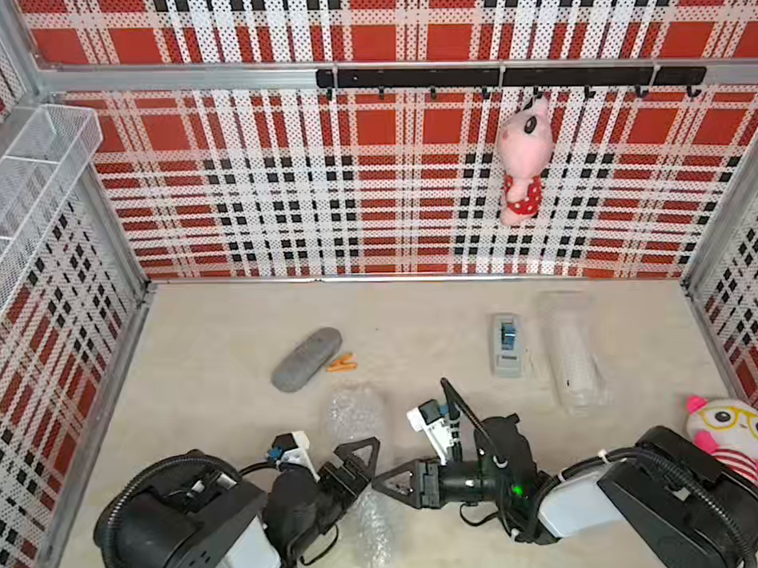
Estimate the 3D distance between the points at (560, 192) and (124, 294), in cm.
92.2
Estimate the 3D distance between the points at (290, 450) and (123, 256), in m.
0.607
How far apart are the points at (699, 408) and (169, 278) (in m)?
1.067
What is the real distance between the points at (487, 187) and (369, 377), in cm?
42.6
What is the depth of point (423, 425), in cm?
83.0
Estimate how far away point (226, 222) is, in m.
1.177
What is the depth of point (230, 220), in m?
1.174
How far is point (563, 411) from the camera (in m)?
1.023
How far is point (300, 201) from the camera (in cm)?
113.9
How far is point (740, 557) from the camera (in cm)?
49.8
